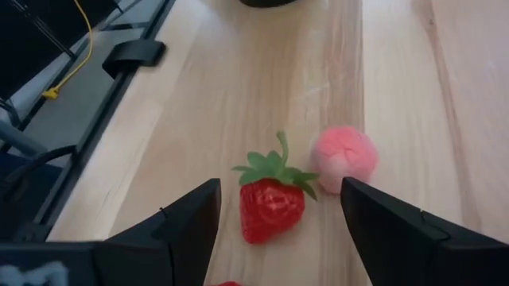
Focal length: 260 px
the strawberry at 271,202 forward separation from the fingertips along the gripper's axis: 0.7 cm
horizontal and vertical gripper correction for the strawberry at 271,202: left 0.3 cm and down 1.1 cm
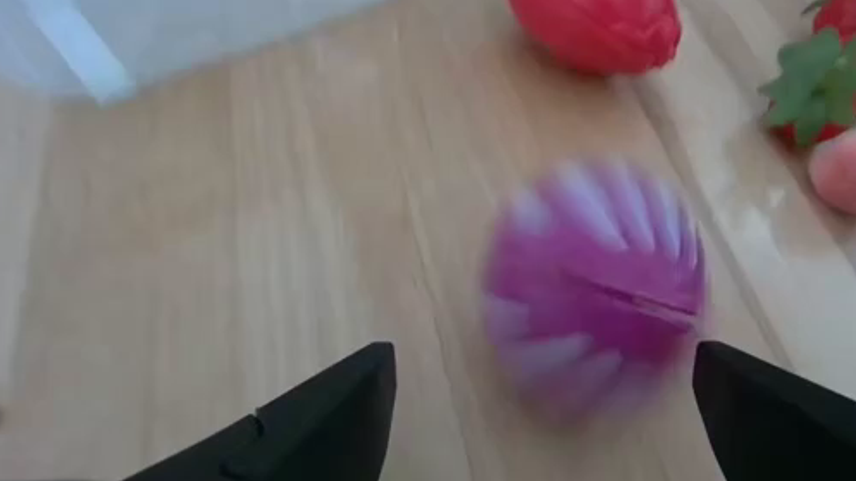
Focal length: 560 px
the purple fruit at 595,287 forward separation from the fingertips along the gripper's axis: 1.1 cm
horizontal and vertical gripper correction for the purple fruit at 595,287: right 1.0 cm and up 1.3 cm
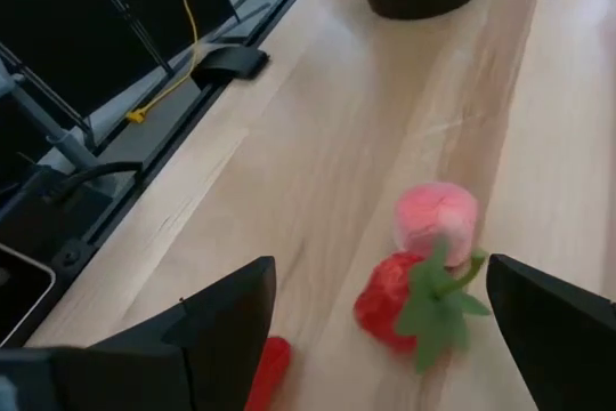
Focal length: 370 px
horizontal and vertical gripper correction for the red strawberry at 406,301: right 0.8 cm and down 0.9 cm
